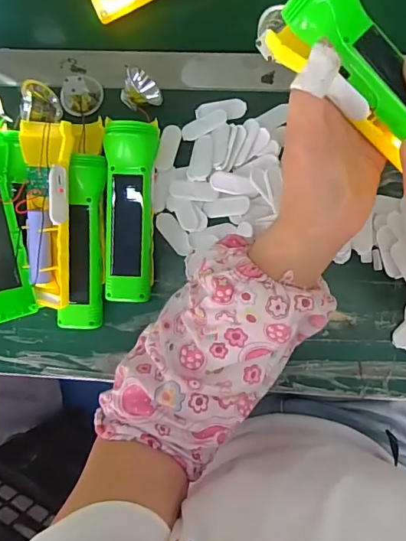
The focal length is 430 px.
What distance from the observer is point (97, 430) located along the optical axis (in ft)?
1.127

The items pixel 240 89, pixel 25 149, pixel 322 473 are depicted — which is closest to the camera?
pixel 322 473

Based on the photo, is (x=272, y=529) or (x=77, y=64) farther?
(x=77, y=64)

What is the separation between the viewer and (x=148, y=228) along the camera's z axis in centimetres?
40.5

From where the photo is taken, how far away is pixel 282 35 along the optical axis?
0.901 ft

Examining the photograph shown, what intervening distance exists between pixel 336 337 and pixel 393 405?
150 millimetres

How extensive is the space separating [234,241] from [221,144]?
0.450ft

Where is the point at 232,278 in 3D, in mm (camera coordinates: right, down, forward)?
(20, 6, 293)

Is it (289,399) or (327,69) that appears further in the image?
(289,399)

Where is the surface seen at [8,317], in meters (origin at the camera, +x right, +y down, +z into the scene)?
(-0.167, 0.041, 0.382)

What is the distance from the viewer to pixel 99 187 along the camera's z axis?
404 mm

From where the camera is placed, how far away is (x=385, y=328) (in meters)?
0.411

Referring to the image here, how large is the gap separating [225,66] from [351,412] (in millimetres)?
407

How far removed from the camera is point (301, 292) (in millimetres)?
291

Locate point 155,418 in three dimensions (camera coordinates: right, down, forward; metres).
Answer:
(-0.035, 0.110, 0.326)

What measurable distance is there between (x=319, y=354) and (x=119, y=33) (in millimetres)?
406

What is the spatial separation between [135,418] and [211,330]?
8.7 cm

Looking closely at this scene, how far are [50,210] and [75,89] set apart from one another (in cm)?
13.9

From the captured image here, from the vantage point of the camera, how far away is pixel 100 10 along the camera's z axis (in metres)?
0.444

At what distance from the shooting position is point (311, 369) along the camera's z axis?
1.366ft

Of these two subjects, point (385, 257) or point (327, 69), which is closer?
point (327, 69)

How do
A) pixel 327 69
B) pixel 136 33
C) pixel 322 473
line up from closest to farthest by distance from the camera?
pixel 327 69 < pixel 322 473 < pixel 136 33

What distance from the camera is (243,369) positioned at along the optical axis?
32.2 cm
